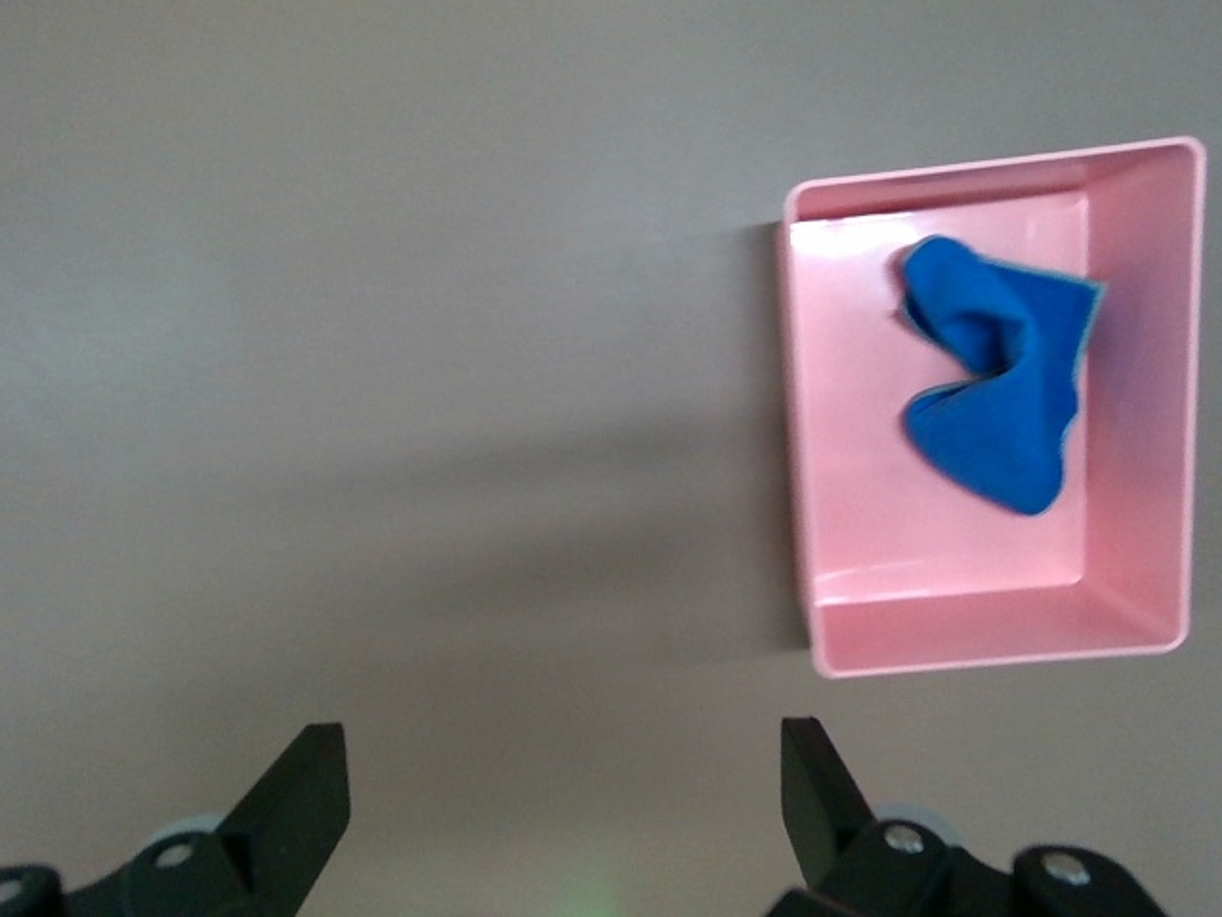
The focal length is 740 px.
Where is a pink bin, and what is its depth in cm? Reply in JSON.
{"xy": [923, 577], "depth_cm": 58.4}
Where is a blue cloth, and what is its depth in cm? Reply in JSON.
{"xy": [1016, 323], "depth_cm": 46.8}
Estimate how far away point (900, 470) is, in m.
0.569
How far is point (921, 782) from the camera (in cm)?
61.8
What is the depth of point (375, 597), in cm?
61.3
